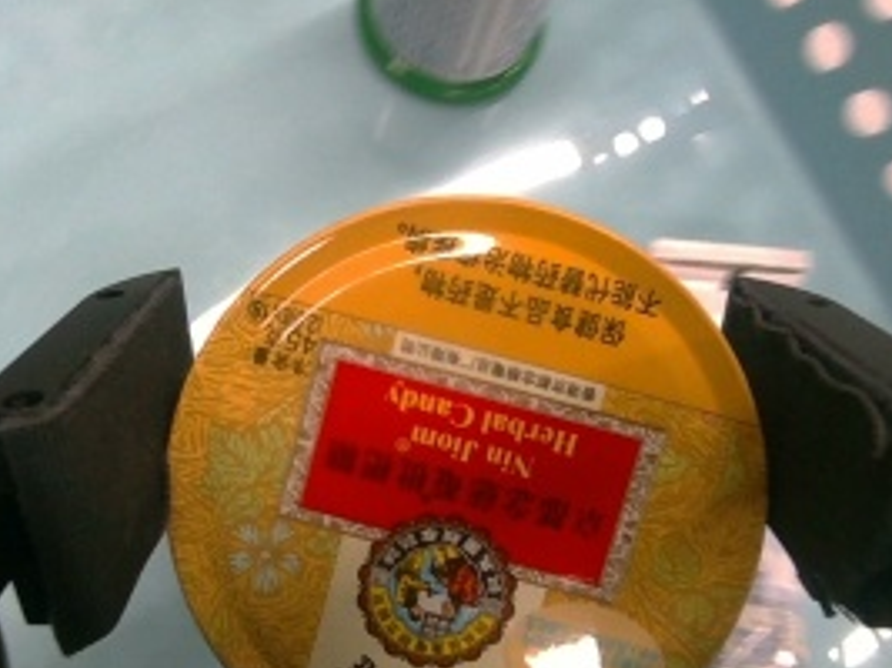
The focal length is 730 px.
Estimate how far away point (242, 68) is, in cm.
14.9
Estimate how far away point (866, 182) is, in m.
0.144
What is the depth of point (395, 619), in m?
0.078
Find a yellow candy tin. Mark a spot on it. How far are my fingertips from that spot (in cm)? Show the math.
Where the fingertips would meet: at (436, 356), depth ≈ 10.8 cm
Yellow candy tin: at (466, 445), depth ≈ 7.9 cm
Forward = object depth − fingertip depth = 7.9 − 10.8 = -2.9 cm
Right of the fingertips ≈ 0.2 cm
Down from the fingertips ≈ 1.1 cm
Straight-line distance = √(forward² + right² + down²) = √((-2.9)² + 0.2² + 1.1²) = 3.1 cm
